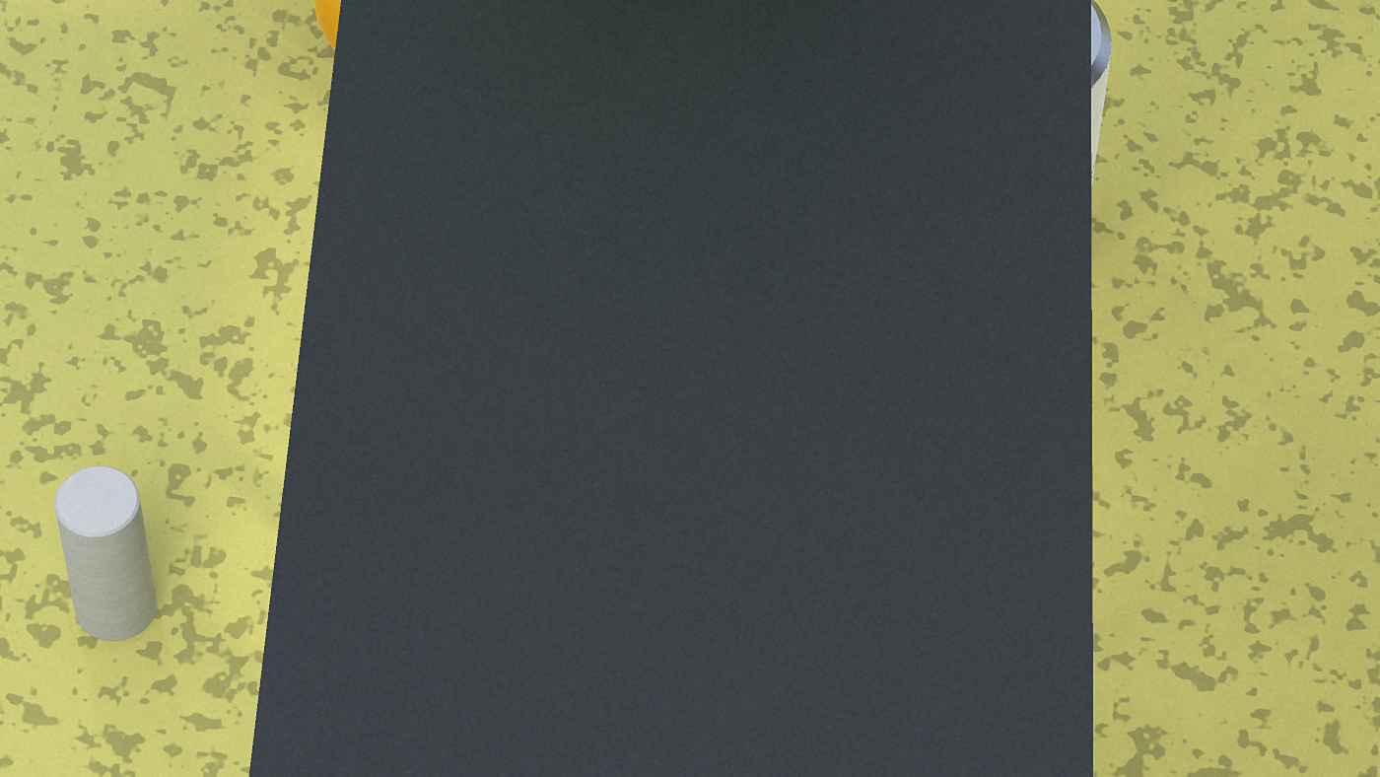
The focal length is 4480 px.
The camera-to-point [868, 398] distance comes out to 0.96 meters.
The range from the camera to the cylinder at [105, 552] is 1.54 meters.
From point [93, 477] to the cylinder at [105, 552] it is 0.03 meters.
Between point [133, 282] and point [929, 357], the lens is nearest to point [929, 357].
